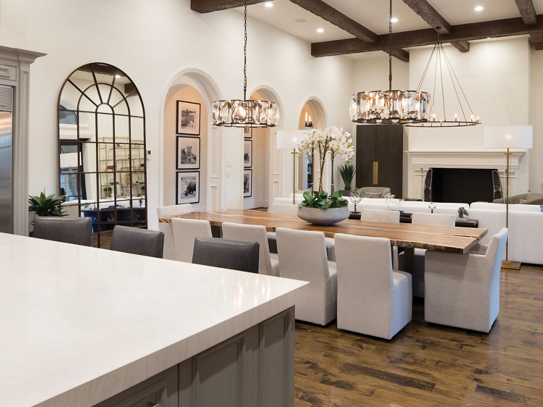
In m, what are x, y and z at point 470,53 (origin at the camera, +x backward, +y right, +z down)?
(-9.18, 3.82, -2.88)

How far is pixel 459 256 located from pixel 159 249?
2.04m

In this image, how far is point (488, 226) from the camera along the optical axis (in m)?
5.36

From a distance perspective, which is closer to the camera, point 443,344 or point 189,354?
point 189,354

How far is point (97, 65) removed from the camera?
18.1ft

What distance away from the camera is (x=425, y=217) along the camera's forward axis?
450 cm

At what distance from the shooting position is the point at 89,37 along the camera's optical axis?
5469mm

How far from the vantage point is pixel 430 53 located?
9.57m

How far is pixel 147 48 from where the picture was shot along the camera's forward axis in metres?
6.14

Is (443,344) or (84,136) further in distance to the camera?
(84,136)

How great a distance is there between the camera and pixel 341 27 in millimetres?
7729

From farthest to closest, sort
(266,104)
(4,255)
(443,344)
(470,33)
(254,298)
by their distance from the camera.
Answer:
(470,33)
(266,104)
(443,344)
(4,255)
(254,298)

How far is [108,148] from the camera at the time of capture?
18.4 ft

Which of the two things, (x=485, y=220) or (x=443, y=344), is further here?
(x=485, y=220)

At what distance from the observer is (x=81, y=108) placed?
5343 mm

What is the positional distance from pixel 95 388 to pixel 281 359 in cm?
78

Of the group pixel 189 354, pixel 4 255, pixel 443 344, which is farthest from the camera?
pixel 443 344

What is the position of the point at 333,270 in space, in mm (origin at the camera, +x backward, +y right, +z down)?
(-3656, 464, 501)

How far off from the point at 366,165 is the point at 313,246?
751 cm

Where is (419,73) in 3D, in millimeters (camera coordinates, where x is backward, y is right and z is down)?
(-9707, 2977, -2620)

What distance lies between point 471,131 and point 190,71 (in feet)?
18.4

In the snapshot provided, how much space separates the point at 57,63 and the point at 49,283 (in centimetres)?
406

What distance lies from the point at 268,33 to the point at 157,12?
2492mm
